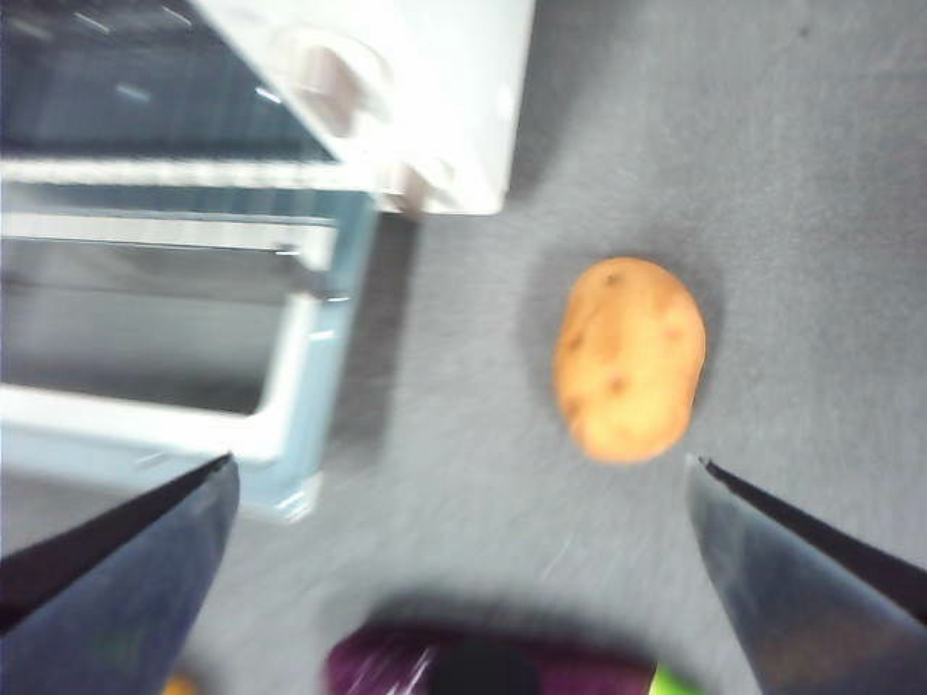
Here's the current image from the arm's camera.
Fingertips: closer than 40 centimeters to the potato at (629,358)? -> Yes.
